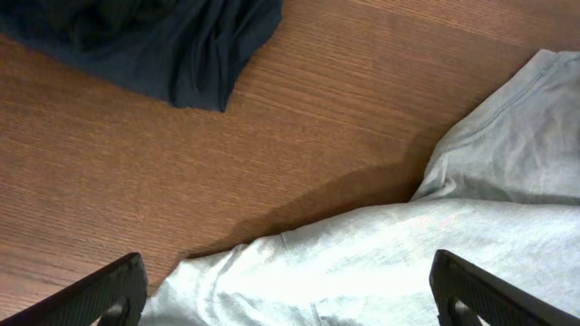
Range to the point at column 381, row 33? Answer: 242 millimeters
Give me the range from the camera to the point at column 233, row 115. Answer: 227 millimeters
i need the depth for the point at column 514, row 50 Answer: 249 millimeters
